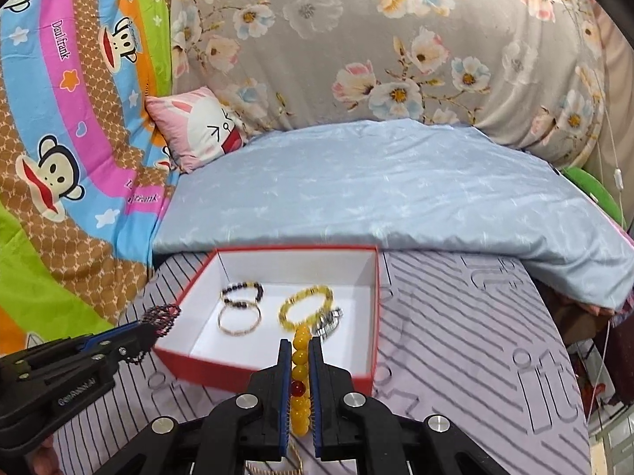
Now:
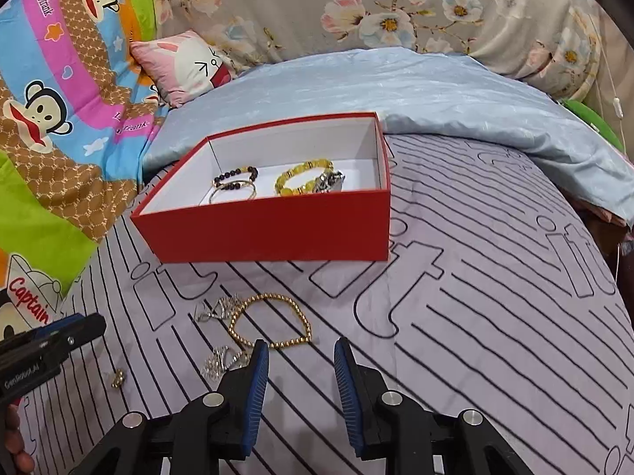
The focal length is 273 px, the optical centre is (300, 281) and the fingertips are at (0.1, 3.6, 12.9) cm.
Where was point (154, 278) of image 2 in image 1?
[170, 392]
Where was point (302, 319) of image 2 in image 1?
[297, 456]
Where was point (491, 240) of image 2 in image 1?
[463, 386]
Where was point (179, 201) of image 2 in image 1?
[191, 324]
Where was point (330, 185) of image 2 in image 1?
[328, 324]
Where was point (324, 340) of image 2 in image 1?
[312, 474]
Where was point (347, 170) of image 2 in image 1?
[345, 301]
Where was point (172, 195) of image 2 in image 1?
[185, 317]
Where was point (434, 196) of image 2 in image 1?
[420, 338]
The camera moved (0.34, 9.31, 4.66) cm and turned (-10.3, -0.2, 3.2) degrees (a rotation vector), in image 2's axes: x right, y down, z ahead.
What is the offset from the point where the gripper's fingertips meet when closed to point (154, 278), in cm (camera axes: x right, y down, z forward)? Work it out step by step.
Match in image 1: (170, 392)
Lens distortion: too large to triangulate
Estimated depth ≈ 25.5 cm
Right of the camera ≈ -15.2 cm
Down from the camera ≈ -0.3 cm
From the fingertips = (right, down, depth) - fingertips = (-15.2, -0.3, 25.5) - (0.1, 3.6, 12.9) = (-15.3, -3.9, 12.6) cm
Is that point where the fingertips would close? no
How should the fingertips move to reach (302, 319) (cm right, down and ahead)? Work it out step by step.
Match in image 1: (297, 456)
Lens distortion: too large to triangulate
Estimated depth ≈ 19.2 cm
Right of the camera = (x - centre x) * depth / focal length = (302 - 300) * 19.2 / 273 = 0.1 cm
Down from the camera = (y - centre y) * depth / focal length = (319 - 281) * 19.2 / 273 = 2.7 cm
From the fingertips = (right, down, depth) - fingertips = (0.1, 2.7, 19.2) - (0.1, 3.6, 12.9) = (0.0, -0.9, 6.3) cm
Is that point where the fingertips would close? no
